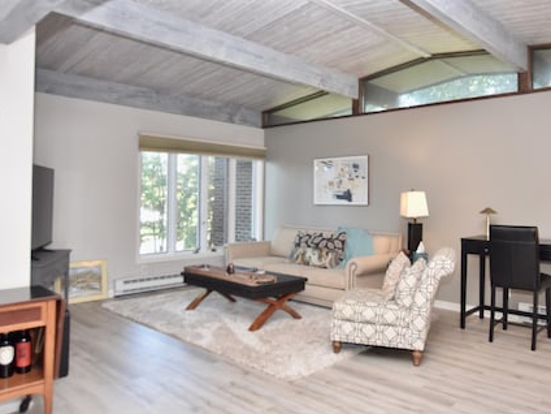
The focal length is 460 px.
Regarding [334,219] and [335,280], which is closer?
[335,280]

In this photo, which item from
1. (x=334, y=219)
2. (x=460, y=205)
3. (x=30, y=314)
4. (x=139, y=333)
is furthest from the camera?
(x=334, y=219)

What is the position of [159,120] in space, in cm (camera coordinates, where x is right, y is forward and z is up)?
(-148, 603, 112)

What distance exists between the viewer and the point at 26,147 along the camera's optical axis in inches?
109

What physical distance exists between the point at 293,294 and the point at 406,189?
2.00m

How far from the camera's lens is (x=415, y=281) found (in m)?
3.30

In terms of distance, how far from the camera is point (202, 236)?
6595mm

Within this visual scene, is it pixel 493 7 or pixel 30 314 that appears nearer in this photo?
pixel 30 314

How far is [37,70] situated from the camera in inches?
200

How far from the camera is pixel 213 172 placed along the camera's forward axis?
674 cm

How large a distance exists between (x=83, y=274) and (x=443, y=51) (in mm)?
4746

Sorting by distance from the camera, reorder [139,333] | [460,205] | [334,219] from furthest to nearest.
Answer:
[334,219] > [460,205] > [139,333]

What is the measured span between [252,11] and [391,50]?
180 cm

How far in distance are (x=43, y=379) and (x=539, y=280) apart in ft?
11.9

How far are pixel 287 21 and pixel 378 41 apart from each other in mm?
1117

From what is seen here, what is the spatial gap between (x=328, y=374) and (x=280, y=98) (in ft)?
14.3

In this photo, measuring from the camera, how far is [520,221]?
4.47 metres

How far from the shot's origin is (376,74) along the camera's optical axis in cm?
569

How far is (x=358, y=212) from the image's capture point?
19.5 feet

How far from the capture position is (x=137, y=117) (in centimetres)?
583

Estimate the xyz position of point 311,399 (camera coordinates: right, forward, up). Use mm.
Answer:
(221, 2813, -1155)

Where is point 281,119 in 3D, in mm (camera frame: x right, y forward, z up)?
(98, 6932, 1324)

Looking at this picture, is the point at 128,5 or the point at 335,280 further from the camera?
the point at 335,280
